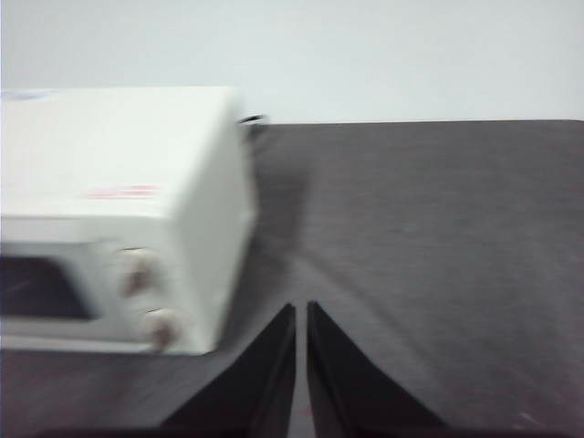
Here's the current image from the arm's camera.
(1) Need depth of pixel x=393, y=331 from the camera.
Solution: 43.2cm from the camera.
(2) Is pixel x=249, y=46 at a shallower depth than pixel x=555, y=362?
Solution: no
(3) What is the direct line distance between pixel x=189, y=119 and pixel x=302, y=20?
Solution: Somewhere around 37.2cm.
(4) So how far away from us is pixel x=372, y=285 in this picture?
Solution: That's 48.0cm.
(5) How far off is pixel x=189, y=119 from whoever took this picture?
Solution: I'd estimate 38.3cm.
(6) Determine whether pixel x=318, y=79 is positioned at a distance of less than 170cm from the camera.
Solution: yes
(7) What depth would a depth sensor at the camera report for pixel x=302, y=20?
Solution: Roughly 65.9cm from the viewpoint.
